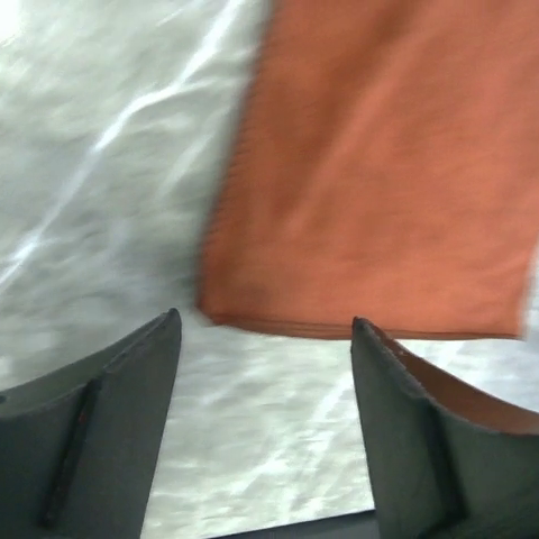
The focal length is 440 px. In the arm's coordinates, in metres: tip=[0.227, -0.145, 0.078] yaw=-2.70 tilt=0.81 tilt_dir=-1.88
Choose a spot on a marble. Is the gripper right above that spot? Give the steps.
Marble: at (80, 117)
Where the gripper would land: (187, 272)
Gap right in the image ≈ -0.038 m
Gap up in the image ≈ 0.067 m
Image right, in the arm's axes = (cos(yaw), sin(yaw)) = (cos(-2.70), sin(-2.70)) = (-0.904, -0.427)
Image up, in the arm's axes = (-sin(yaw), cos(yaw)) = (0.427, -0.904)
Move = gap right × image right + gap up × image up = -0.038 × (-0.904, -0.427) + 0.067 × (0.427, -0.904) = (0.063, -0.044) m
Goal = tip + move = (0.227, -0.145) + (0.063, -0.044) = (0.290, -0.189) m
Length of the move = √(0.063² + (-0.044)²) = 0.077 m
Lined up (within 0.02 m)? 0.077 ≥ 0.02, so no
